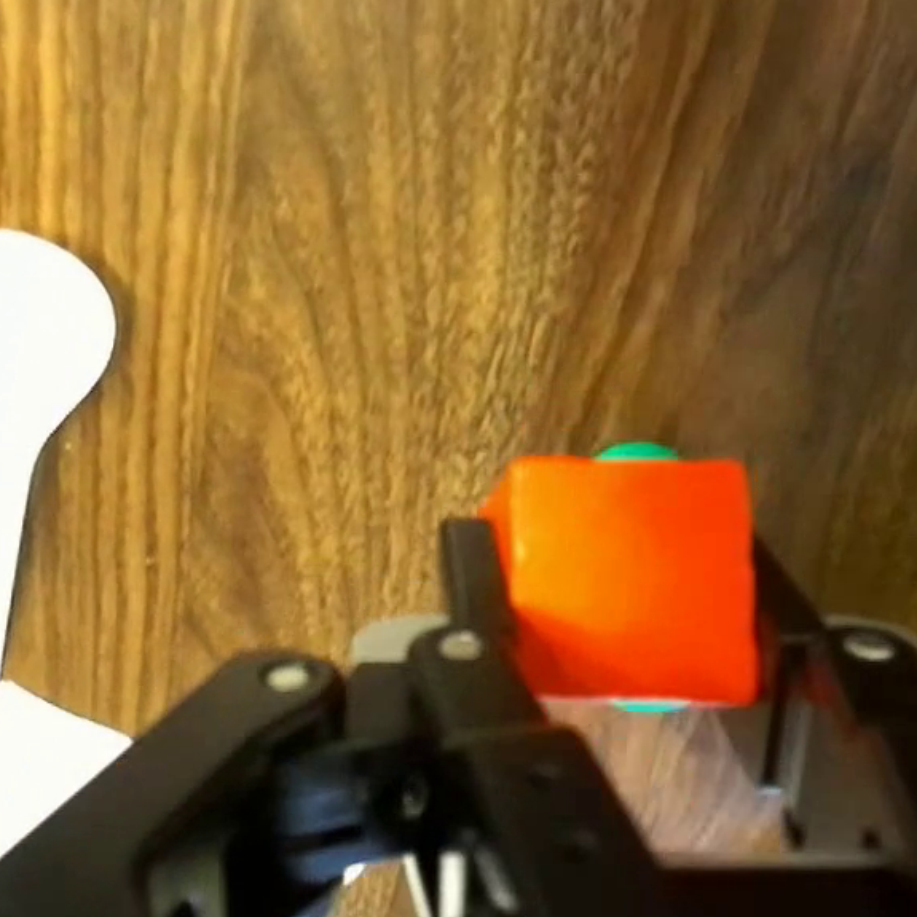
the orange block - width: 3.0 cm
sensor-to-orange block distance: 14.3 cm
